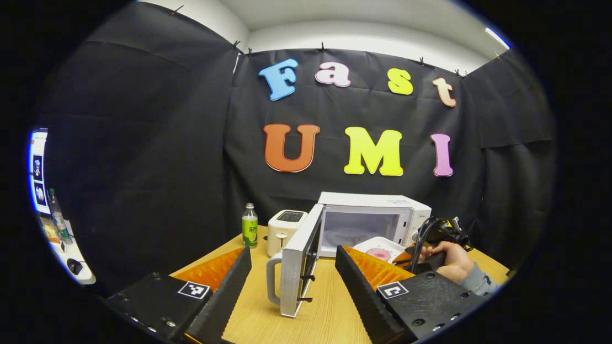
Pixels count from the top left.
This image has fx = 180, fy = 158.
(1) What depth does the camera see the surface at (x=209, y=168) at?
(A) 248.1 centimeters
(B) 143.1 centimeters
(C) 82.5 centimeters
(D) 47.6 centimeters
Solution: C
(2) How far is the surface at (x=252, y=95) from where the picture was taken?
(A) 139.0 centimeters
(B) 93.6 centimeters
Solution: B
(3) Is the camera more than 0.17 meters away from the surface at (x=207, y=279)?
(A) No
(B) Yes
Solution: A
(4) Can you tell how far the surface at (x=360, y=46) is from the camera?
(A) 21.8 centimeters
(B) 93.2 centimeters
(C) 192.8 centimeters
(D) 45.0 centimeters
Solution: B
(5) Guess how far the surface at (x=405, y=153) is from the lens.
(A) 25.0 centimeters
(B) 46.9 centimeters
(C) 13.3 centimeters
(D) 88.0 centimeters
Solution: D
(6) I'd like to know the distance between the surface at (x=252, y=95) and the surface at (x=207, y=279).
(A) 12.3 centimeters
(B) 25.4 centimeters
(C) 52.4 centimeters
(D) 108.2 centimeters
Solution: D
